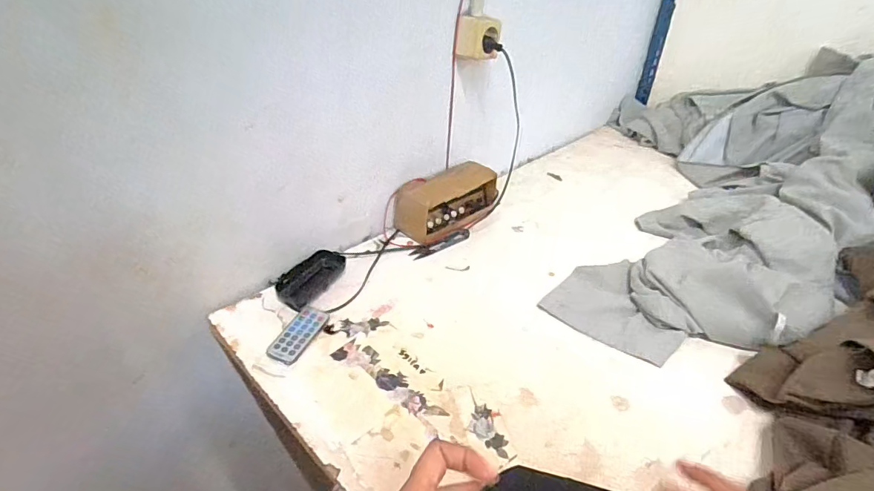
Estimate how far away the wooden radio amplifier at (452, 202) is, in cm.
78.9
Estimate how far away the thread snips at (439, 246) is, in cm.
74.4
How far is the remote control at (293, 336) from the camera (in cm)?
57.2
